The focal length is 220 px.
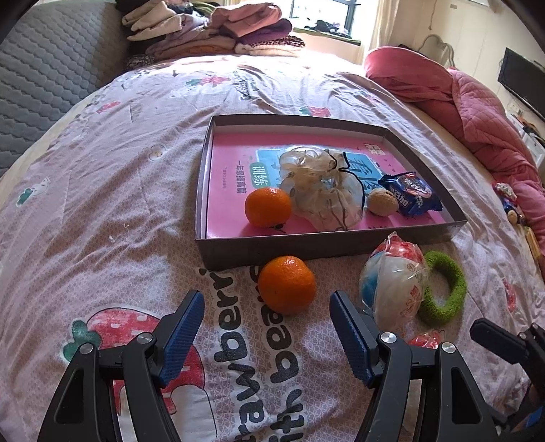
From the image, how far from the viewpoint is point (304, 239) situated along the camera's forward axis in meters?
0.16

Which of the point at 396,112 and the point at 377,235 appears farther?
the point at 396,112

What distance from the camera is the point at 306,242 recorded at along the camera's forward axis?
160mm

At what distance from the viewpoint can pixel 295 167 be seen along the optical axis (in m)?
0.19

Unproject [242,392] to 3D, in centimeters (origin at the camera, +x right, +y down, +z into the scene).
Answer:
(-1.8, 10.8, 10.7)

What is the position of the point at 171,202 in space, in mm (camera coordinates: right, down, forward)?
(-103, -20, 209)

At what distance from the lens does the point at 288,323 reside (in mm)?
142

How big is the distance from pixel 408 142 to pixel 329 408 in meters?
0.47

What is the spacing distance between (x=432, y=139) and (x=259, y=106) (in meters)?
0.43

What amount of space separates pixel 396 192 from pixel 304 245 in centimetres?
14.8

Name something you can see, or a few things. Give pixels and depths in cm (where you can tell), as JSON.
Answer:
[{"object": "wide bed", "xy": [93, 212], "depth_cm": 18.4}, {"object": "flat television", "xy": [528, 85]}, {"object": "pink quilt", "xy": [487, 111]}]

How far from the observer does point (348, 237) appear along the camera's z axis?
6.44 inches

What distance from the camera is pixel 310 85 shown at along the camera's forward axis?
1.699 ft

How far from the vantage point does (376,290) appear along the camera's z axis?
0.401 feet

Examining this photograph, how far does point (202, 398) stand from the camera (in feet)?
0.33

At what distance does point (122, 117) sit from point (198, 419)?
19.10 inches

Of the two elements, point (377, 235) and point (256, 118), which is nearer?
point (377, 235)
